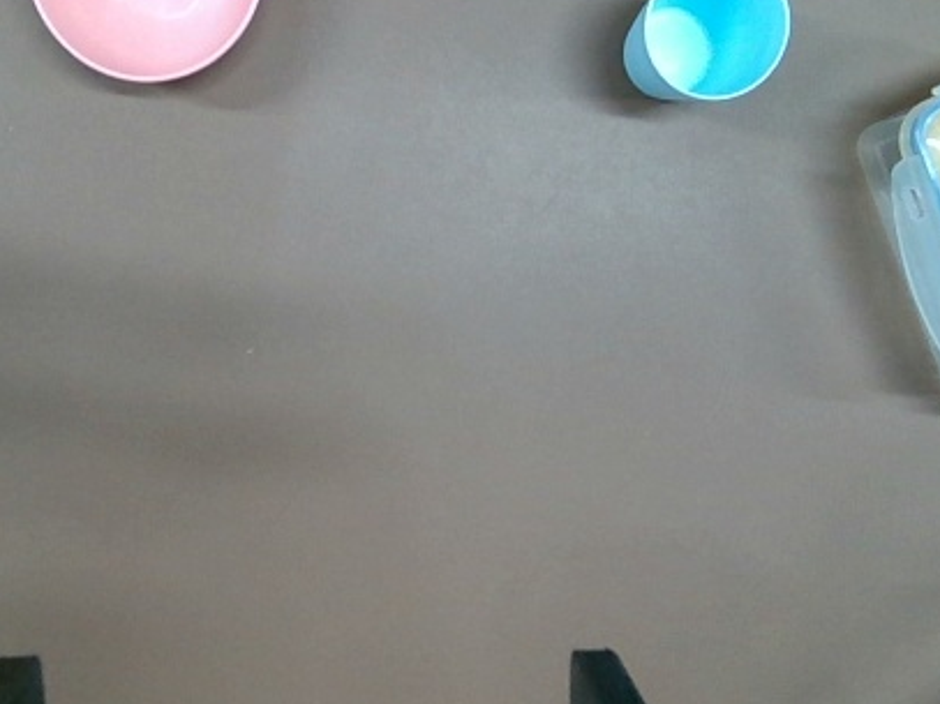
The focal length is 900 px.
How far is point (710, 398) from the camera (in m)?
0.583
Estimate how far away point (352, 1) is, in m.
0.549
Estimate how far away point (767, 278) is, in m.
0.571
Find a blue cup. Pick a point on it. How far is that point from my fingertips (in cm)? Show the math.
Where the fingertips would meet: pixel (311, 663), depth ≈ 16.4 cm
Blue cup: pixel (712, 33), depth ≈ 54.0 cm
Ahead = object depth − fingertip depth = 54.0 − 16.4 = 37.6 cm
Right of the fingertips ≈ 21.8 cm
Down from the fingertips ≈ -24.5 cm
Distance = √(ahead² + right² + down²) = √(37.6² + 21.8² + (-24.5)²) = 49.9 cm
